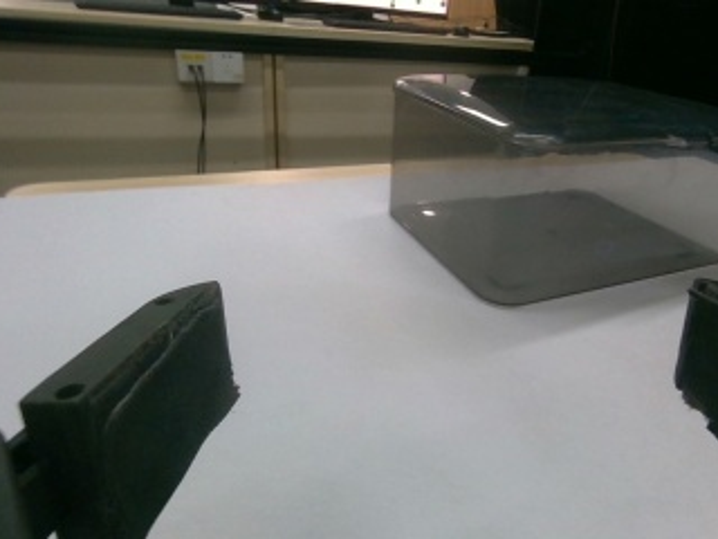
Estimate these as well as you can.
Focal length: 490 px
Between the box @ (568, 196) and the surface at (99, 41), how much farther out is the latter? In this image, the surface at (99, 41) is behind the box @ (568, 196) by roughly 984 mm.
Which one is more distant from the lens: the surface at (126, 133) or the surface at (627, 344)? Given the surface at (126, 133) and the surface at (627, 344), the farther one from the lens is the surface at (126, 133).
From the camera, how far is the surface at (420, 459)? In this image, the depth of the surface at (420, 459) is roughly 187 mm.
How far does the surface at (270, 452) lie from the point of view of this shot? The camera sees the surface at (270, 452) at a depth of 188 mm.
Would you say the surface at (355, 495) is behind the surface at (553, 88), depth-wise, from the camera's view? Return a boolean. False
